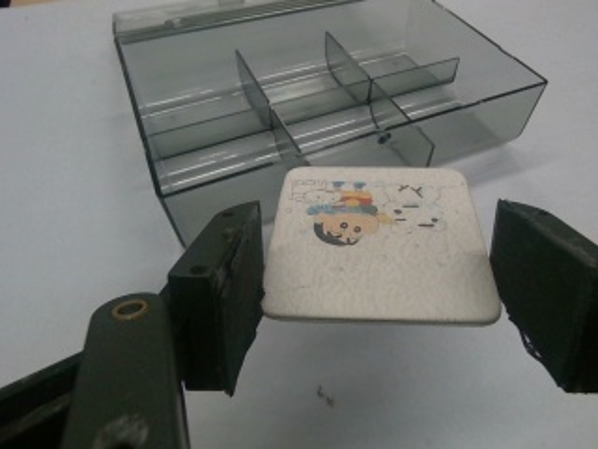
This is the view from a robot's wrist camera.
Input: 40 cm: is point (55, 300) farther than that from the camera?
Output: no
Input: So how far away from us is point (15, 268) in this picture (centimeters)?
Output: Estimated at 18.4 cm.
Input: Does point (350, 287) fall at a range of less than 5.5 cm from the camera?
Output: no
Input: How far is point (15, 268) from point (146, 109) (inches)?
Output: ~4.3 in
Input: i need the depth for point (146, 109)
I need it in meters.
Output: Close to 0.243 m.
